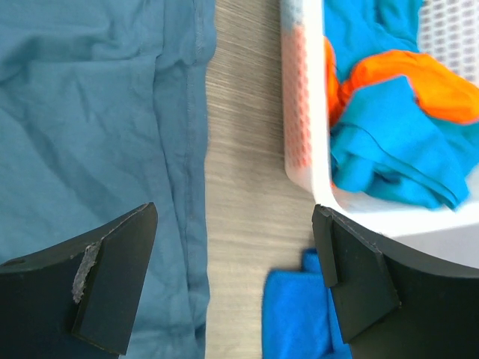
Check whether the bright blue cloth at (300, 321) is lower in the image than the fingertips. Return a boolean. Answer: true
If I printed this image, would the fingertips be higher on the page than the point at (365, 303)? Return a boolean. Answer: true
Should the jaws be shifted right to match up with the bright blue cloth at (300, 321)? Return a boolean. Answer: true
